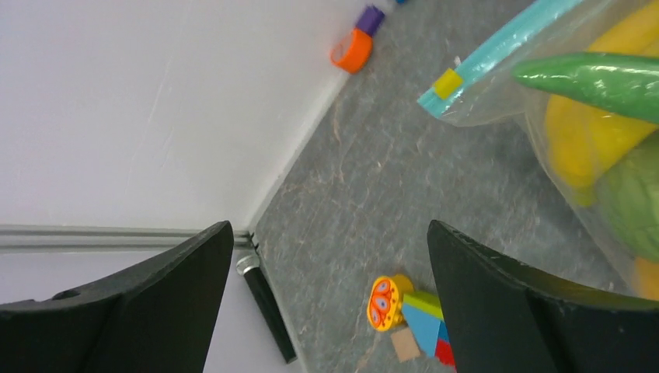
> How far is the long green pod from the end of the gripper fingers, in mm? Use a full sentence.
Measured at the fingertips, my distance to the long green pod is 130 mm.
